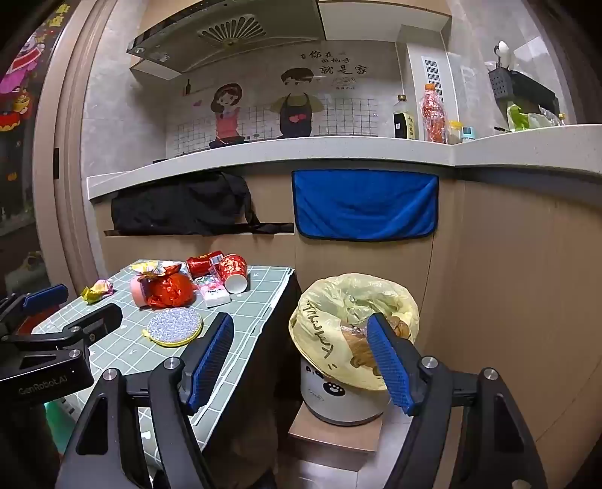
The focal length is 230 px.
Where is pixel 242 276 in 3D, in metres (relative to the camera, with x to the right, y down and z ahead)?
(-0.123, 0.045, 0.486)

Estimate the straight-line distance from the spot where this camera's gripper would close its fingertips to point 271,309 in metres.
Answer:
0.319

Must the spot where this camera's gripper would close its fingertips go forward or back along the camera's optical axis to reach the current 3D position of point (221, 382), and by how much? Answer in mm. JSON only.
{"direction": "forward", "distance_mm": 133}

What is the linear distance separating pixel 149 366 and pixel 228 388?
0.452ft

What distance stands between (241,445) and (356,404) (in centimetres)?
24.6

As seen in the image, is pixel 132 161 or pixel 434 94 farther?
pixel 132 161

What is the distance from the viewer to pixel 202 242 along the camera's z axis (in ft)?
2.138

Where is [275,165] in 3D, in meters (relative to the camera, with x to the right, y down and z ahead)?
(-0.060, -0.221, 0.538)

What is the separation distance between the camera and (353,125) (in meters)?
0.946

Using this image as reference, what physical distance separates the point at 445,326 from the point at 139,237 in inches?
40.61

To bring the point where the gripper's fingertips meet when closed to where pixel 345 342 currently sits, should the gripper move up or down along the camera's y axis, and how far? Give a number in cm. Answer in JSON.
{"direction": "down", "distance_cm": 9.9}

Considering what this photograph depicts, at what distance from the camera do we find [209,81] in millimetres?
972

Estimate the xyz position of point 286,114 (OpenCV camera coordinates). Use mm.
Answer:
(-66, -689, 985)

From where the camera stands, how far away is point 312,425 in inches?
17.20

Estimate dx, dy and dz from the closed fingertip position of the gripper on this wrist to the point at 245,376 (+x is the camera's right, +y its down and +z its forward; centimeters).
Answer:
(-7.8, 13.4, 16.0)

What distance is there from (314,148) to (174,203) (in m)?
0.435

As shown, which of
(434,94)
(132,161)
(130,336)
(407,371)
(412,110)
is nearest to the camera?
(407,371)

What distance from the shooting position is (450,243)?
49.9 centimetres

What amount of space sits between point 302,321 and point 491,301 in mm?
353

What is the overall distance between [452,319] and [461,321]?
54 millimetres

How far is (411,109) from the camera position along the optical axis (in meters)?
0.693

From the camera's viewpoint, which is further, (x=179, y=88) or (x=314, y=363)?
(x=179, y=88)

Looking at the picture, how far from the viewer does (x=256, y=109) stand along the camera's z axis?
100.0 centimetres

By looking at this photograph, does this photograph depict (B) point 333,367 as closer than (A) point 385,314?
Yes

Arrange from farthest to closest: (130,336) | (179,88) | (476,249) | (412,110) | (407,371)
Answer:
(179,88) > (412,110) > (476,249) > (130,336) > (407,371)

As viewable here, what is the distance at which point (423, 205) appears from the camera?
48.7 centimetres

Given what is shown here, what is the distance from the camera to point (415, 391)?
0.064 metres
